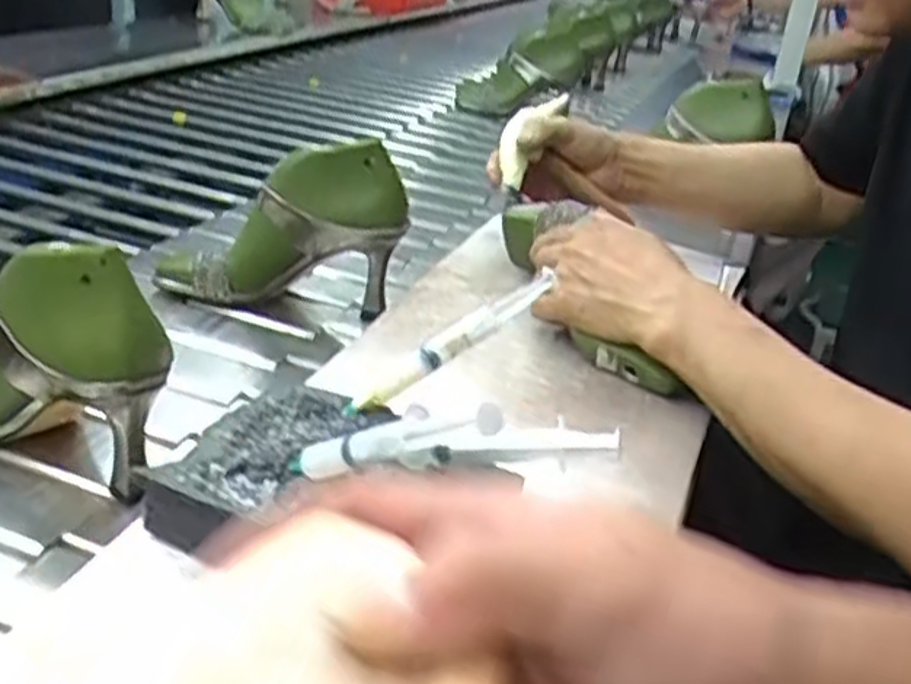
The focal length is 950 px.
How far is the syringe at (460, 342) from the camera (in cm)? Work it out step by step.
Edges: (348, 411), (554, 273)
Physical size ~ 14.0 cm
Apparent size = sqrt((554 - 348)**2 + (411 - 273)**2) = 248 px
Distance from the camera = focal length * physical size / apparent size = 950 * 14.0 / 248 = 53.6 cm
